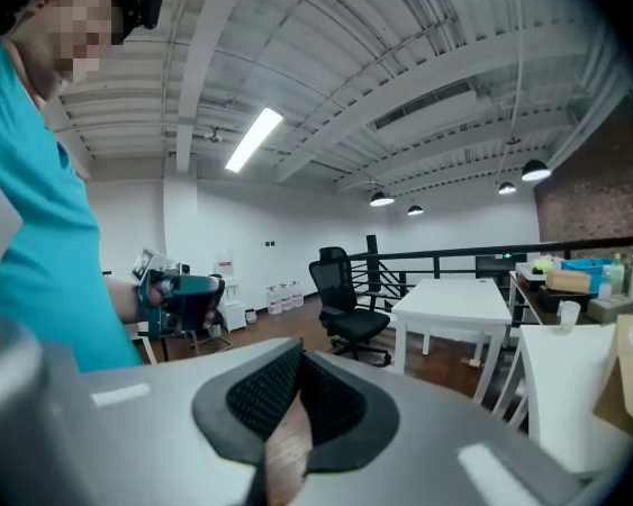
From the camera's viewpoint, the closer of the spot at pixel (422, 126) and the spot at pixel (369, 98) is the spot at pixel (369, 98).
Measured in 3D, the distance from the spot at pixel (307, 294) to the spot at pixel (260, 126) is 11.8 ft.
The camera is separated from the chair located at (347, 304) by 5.6 ft.
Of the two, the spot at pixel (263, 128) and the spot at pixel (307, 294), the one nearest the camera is the spot at pixel (263, 128).
